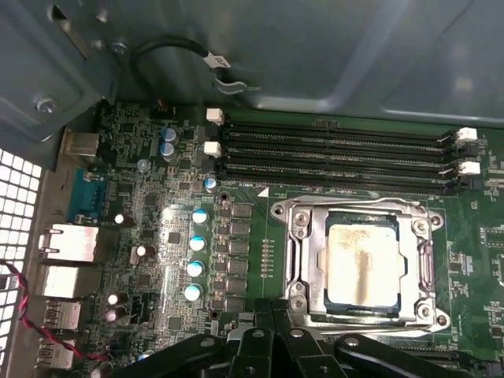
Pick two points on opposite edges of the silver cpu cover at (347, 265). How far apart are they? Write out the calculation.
Physical size: about 8.2 cm
Opposite edges: (286, 265), (432, 267)
Size in the image = sqrt((432 - 286)^2 + (267 - 265)^2) = 146 px
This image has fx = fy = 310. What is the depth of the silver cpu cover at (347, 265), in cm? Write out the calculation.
Depth = focal length * physical size / size in the image = 310 * 8.2 / 146 = 17.4 cm
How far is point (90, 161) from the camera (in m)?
0.17
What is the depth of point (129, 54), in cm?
14.8
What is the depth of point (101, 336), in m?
0.17
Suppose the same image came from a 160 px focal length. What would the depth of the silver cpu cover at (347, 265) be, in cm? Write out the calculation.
Depth = focal length * physical size / size in the image = 160 * 8.2 / 146 = 9.0 cm
